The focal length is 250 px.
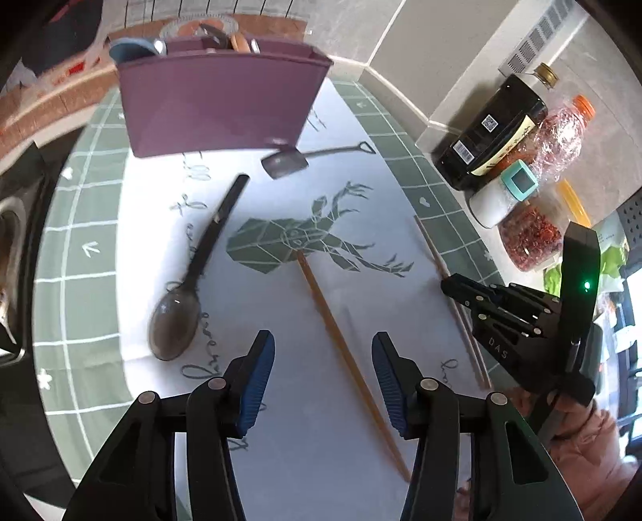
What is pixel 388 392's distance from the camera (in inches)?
3.20

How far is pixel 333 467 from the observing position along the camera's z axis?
0.428 feet

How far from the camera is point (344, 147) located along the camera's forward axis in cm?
27.4

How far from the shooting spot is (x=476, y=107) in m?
0.279

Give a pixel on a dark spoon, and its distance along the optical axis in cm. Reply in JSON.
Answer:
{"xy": [189, 289], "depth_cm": 15.2}

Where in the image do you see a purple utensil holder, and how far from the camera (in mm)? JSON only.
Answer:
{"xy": [217, 112], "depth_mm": 169}

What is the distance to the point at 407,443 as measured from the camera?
151mm

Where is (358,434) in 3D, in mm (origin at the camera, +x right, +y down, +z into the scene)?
(26, 116, 146)

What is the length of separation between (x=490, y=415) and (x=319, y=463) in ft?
0.419

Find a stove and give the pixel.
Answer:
(8, 241)

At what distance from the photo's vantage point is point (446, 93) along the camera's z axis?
252 millimetres

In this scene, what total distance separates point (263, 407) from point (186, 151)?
23.2 centimetres

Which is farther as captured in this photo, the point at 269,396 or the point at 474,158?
the point at 474,158

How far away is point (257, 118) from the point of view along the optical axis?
19.1 cm

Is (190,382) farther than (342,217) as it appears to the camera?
No

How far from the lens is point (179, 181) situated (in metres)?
0.183

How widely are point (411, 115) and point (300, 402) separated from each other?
15.56 inches

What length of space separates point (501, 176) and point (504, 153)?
4.3 centimetres

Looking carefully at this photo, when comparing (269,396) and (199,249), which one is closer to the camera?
(269,396)

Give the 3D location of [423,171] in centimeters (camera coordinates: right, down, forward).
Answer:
(13.9, -13.6, 29.7)

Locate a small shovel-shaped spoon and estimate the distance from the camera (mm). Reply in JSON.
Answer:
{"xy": [289, 160], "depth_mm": 234}
